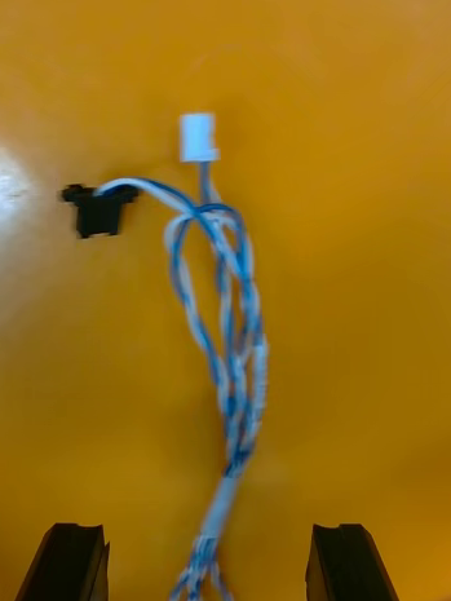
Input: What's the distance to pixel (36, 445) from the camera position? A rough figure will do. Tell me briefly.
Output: Close to 0.13 m.
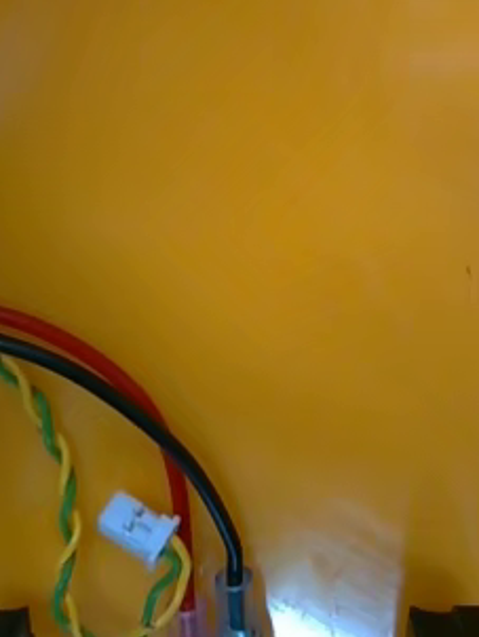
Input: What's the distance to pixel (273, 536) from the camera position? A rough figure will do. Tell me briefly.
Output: Close to 0.11 m.
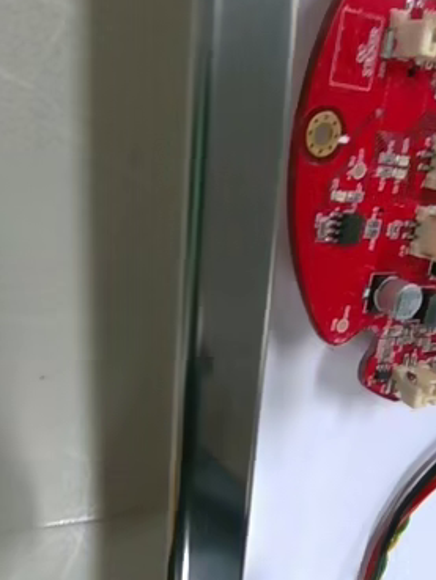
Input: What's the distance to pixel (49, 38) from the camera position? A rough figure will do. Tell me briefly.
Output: Close to 0.09 m.
